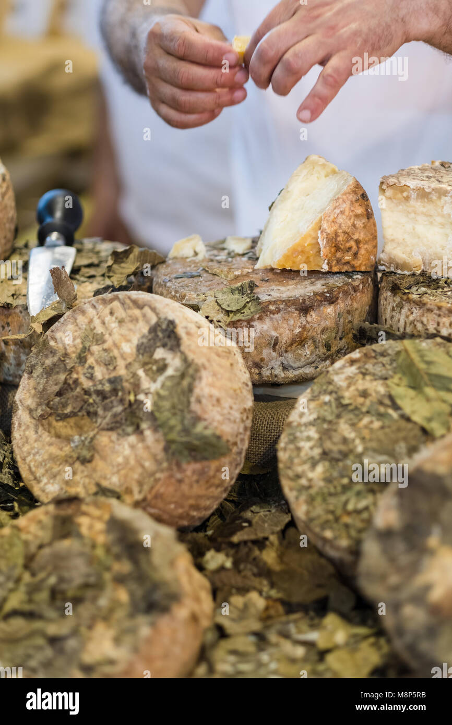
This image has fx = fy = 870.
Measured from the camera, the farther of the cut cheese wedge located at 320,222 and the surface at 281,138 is the surface at 281,138.
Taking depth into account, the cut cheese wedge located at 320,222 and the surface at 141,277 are 19.8 centimetres apart.
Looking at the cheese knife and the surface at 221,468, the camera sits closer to the surface at 221,468.
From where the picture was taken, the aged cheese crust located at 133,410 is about 66.0 centimetres away.
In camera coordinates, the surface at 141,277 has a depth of 87.7 centimetres.
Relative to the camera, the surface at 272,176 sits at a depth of 123.8 centimetres.
